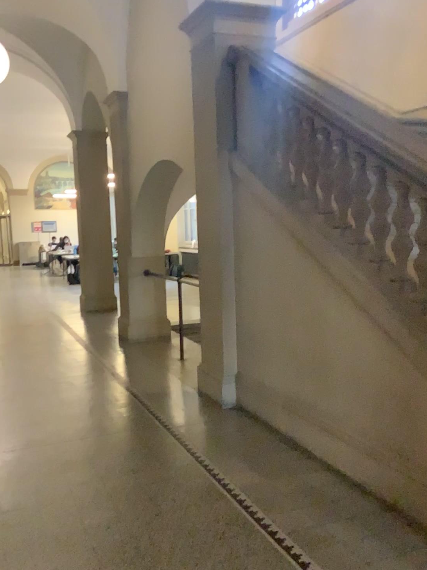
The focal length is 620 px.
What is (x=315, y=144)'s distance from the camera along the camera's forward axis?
13.5ft

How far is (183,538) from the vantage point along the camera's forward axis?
3083 millimetres

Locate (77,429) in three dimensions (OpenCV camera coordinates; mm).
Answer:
(-1039, 1104, 4778)

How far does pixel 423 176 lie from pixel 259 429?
95.8 inches

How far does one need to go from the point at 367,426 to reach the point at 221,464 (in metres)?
1.04

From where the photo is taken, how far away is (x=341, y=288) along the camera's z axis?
3683 mm

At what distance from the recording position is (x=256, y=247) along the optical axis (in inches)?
190

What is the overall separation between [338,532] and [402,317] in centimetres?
113

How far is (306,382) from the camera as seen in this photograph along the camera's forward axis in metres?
4.17

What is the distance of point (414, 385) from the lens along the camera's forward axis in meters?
3.11

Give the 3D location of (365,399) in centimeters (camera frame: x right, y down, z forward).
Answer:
(87, 66, 354)

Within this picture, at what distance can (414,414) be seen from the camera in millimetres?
3127

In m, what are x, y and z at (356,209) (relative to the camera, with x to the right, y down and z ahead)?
(0.86, -0.46, 3.74)

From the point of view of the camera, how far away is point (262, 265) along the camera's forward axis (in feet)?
15.6

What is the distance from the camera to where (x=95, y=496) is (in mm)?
3588

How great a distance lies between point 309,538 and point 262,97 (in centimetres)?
315

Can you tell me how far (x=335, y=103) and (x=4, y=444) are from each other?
3.26m

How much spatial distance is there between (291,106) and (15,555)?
3.27 metres
